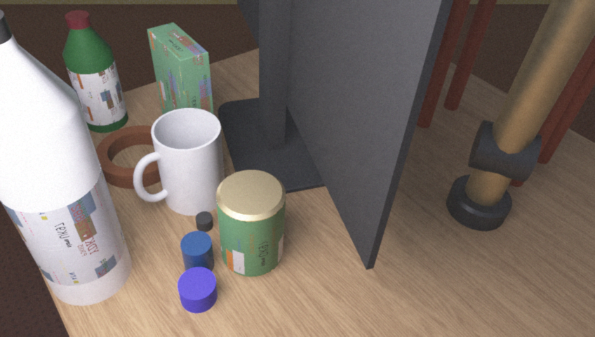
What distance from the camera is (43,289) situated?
1442 millimetres

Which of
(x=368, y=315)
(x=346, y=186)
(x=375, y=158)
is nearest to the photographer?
(x=375, y=158)

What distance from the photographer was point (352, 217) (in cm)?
46.7

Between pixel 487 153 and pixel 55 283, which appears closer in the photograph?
pixel 55 283

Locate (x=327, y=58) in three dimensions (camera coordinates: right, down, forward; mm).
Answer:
(30, -109, 460)

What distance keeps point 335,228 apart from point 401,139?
28.1 centimetres

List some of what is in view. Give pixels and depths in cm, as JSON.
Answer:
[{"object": "bottle", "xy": [94, 75], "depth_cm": 64.3}, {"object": "can", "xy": [251, 222], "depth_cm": 46.8}]

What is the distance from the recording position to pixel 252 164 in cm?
66.5

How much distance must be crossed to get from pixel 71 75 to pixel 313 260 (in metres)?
0.42

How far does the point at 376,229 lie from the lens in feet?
1.36

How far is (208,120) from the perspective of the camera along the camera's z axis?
0.58 metres

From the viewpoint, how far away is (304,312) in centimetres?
51.4

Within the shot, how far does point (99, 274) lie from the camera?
18.96 inches

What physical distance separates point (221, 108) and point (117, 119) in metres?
0.16

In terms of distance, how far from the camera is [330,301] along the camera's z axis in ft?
1.72

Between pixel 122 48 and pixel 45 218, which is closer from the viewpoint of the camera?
pixel 45 218

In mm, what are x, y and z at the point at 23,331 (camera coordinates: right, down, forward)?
(-794, 473, 1342)

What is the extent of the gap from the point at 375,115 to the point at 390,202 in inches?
2.92
